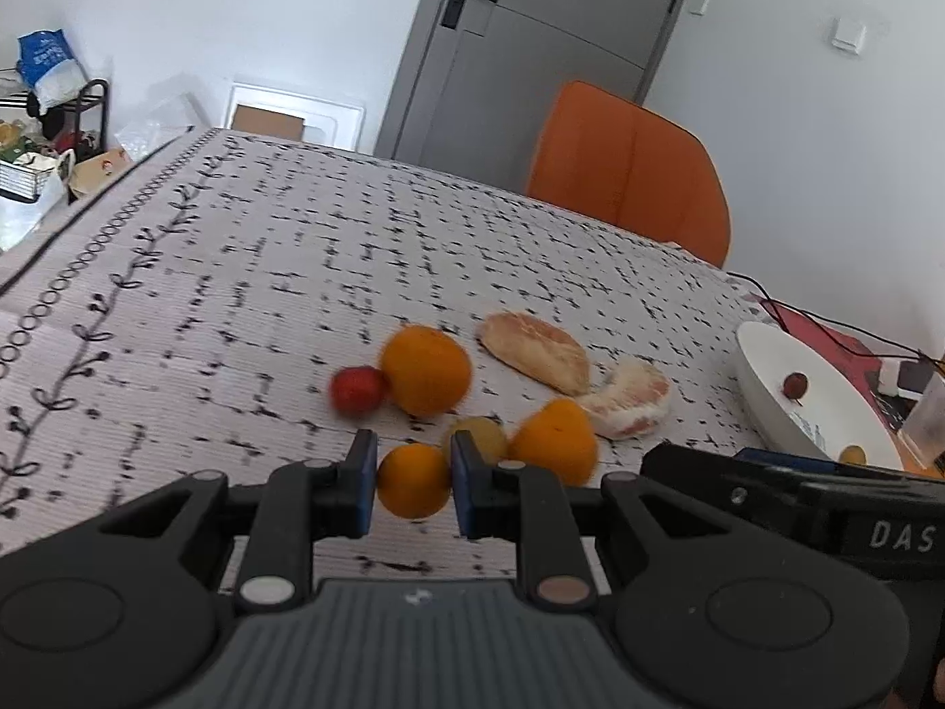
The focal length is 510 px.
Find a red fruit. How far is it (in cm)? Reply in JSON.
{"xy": [357, 391], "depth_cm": 20.1}
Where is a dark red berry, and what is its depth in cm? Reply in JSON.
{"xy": [795, 385], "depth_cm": 33.8}
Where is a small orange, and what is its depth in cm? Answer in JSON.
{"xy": [414, 480], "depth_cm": 12.9}
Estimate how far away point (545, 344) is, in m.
0.277
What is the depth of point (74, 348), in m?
0.185
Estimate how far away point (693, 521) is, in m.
0.077
